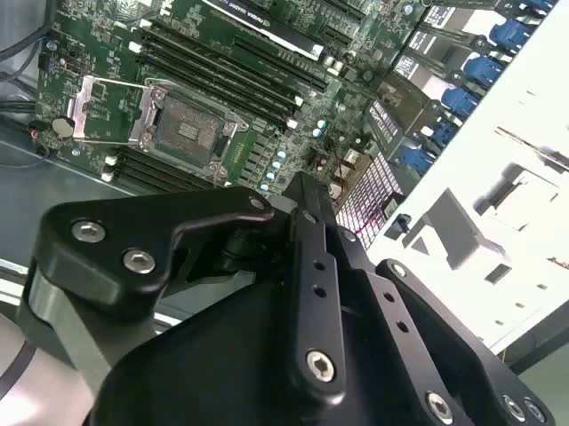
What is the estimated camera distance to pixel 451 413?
0.212 ft

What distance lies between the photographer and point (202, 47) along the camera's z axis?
305mm

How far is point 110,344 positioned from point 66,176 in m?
0.354

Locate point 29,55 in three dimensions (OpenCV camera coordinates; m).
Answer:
(-0.237, -0.146, 0.325)

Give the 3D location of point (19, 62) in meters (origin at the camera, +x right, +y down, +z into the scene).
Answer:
(-0.251, -0.141, 0.331)

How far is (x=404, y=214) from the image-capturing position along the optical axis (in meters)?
0.213

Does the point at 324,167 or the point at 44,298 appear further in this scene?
the point at 324,167

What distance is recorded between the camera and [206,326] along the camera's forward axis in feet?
0.228

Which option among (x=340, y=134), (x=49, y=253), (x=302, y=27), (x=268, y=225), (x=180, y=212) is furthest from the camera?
(x=340, y=134)

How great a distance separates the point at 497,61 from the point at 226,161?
0.815 ft

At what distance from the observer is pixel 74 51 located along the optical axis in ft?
1.007

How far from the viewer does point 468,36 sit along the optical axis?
8.01 inches

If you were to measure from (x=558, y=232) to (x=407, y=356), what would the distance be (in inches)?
18.04

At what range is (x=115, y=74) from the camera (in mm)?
321

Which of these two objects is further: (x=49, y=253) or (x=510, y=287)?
(x=510, y=287)

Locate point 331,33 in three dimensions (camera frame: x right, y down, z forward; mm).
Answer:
(40, -150, 294)

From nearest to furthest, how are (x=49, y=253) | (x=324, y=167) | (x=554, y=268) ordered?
(x=49, y=253)
(x=324, y=167)
(x=554, y=268)

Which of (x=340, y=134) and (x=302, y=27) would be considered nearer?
(x=302, y=27)

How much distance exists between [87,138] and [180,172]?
0.322 feet

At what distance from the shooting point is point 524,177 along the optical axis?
0.361 metres

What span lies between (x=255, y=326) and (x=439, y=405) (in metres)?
0.038

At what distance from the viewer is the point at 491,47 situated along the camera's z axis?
0.199m

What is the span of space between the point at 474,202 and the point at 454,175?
22.8 cm
